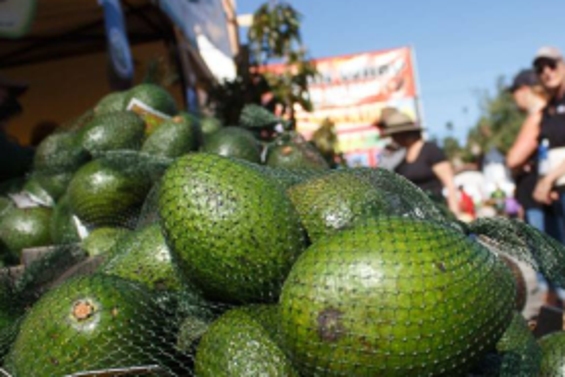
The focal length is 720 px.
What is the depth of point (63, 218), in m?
3.304
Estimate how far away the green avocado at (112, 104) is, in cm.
418.0
